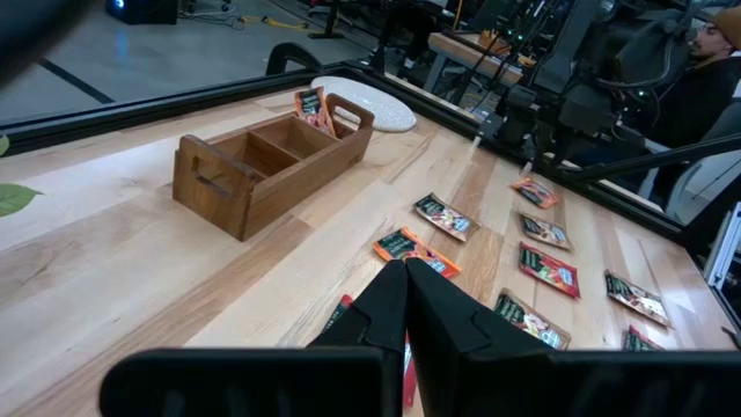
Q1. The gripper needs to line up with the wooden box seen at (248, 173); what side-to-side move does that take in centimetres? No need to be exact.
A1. Left by 10 cm

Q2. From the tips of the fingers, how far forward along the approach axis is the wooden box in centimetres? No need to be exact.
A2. 18 cm

